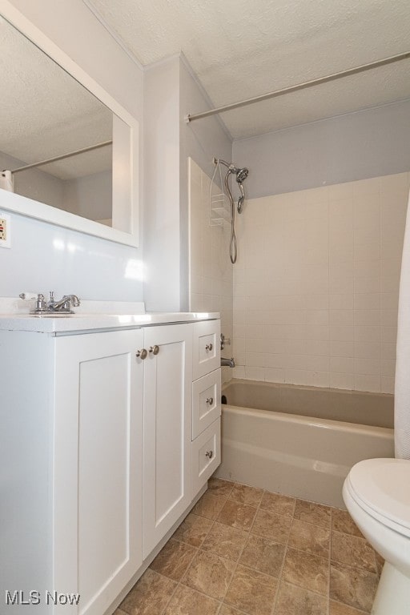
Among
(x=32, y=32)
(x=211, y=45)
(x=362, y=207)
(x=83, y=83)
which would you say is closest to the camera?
(x=32, y=32)

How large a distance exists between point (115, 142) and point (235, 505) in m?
1.97

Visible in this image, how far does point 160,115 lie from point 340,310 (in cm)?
175

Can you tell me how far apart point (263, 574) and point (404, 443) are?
2.44ft

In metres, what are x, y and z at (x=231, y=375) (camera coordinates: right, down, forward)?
(0.22, 0.56, 2.36)

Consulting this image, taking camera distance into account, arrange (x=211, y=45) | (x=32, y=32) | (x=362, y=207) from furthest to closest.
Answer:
(x=362, y=207), (x=211, y=45), (x=32, y=32)

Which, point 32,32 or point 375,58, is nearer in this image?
point 32,32

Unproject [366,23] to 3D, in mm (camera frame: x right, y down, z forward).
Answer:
(810, -1425, 1422)

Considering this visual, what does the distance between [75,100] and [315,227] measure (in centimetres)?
172

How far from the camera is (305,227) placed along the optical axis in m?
2.21

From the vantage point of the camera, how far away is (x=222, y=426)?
1678 millimetres

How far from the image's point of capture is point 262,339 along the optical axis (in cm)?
232

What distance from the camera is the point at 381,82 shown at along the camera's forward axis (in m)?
1.81

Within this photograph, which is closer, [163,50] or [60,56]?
[60,56]

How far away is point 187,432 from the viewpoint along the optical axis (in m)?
1.20

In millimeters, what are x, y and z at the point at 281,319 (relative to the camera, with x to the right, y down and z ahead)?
(611, 99, 2264)

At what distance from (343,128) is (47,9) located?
1943 mm

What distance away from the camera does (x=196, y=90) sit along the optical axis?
1.78 m

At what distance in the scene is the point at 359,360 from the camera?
203 centimetres

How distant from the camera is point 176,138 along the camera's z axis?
1.59 metres

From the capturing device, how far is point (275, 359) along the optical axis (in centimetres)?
226

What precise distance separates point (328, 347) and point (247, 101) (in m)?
1.68

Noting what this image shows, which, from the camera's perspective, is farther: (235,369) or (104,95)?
(235,369)
